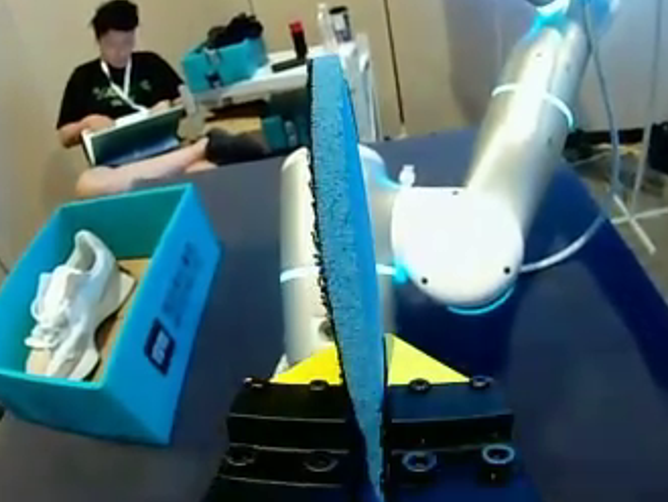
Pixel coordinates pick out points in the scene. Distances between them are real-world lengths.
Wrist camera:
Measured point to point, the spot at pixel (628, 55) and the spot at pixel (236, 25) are 192 cm apart.
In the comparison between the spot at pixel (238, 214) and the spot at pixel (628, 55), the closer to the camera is the spot at pixel (238, 214).
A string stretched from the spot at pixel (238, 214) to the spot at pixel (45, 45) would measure 194 cm.
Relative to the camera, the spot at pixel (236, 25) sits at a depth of 163 cm.
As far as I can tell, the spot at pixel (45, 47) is 175 cm from the camera.
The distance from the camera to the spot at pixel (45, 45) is 174 cm.
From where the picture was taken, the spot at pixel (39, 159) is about 191 cm away.
